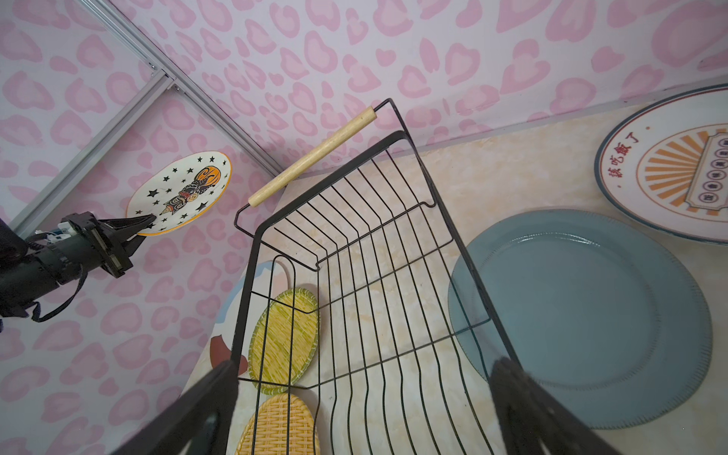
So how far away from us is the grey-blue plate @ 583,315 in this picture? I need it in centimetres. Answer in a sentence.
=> The range from the camera to the grey-blue plate @ 583,315 is 27.6 centimetres.
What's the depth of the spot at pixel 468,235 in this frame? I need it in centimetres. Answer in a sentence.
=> The range from the camera to the spot at pixel 468,235 is 39.9 centimetres.
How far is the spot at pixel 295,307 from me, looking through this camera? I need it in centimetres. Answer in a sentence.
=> Measured from the camera, the spot at pixel 295,307 is 50.9 centimetres away.
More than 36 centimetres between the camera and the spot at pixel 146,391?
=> yes
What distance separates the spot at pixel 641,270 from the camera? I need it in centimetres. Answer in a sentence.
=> The camera is separated from the spot at pixel 641,270 by 25.9 centimetres.
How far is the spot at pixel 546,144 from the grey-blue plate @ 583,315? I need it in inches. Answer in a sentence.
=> Measured in 3D, the distance from the spot at pixel 546,144 to the grey-blue plate @ 583,315 is 10.0 inches.
